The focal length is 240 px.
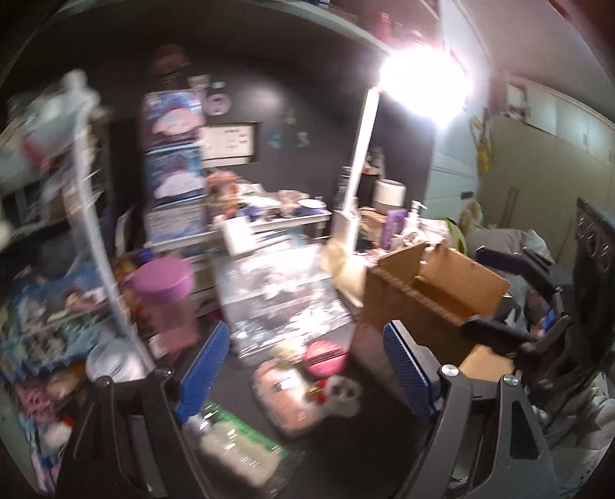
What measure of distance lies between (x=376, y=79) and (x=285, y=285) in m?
0.456

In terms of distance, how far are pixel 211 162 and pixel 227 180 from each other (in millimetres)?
134

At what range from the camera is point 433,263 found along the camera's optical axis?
34.5 centimetres

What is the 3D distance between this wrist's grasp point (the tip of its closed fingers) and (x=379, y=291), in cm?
14.3

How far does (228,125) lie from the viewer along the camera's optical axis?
442 mm

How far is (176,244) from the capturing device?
0.324 meters

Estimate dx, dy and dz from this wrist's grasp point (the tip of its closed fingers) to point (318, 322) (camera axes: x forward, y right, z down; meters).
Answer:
(0.276, 0.021, 0.077)

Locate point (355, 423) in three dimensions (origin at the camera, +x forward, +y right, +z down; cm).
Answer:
(25.0, 6.5, 21.7)

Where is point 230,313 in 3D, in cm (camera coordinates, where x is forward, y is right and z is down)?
(33.4, -11.5, 8.1)

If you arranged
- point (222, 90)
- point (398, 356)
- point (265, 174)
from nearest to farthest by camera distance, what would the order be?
point (398, 356) < point (222, 90) < point (265, 174)

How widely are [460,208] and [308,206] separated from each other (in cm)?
134.0

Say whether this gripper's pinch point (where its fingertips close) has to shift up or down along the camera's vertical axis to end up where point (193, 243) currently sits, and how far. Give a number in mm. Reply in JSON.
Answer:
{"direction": "up", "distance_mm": 60}

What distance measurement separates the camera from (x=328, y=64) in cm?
47.7

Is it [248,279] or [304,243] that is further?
[304,243]

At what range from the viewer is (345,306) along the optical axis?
453 mm

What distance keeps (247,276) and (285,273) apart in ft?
0.234

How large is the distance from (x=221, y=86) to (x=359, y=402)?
61.9cm

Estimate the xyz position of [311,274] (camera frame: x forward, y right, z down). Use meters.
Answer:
(0.442, 0.010, 0.029)

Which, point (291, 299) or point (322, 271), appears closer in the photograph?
point (291, 299)

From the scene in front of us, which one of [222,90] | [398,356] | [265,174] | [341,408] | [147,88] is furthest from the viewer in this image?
[265,174]

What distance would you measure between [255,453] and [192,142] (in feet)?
1.358

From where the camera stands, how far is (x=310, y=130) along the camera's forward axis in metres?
0.557

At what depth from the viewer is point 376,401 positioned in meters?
0.281

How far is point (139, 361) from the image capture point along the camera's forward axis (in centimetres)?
22.0

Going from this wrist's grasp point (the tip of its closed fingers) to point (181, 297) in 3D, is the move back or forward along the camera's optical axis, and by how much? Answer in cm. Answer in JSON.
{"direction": "forward", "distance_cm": 9.2}

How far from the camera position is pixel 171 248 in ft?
1.058

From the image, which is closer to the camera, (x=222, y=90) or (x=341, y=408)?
(x=341, y=408)
